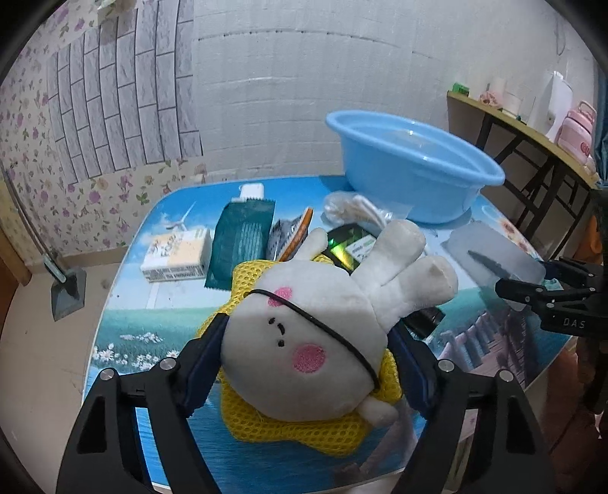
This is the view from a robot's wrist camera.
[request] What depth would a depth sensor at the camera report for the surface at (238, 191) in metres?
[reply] Approx. 0.298 meters
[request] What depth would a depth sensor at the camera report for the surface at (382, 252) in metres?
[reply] Approx. 0.104 meters
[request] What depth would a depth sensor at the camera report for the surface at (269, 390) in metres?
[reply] Approx. 0.080 meters
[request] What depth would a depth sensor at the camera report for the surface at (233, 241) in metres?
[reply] Approx. 0.189 meters
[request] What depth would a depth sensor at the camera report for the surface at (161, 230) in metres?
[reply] Approx. 0.237 meters
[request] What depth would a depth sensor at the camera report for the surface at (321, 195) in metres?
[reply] Approx. 0.295 meters
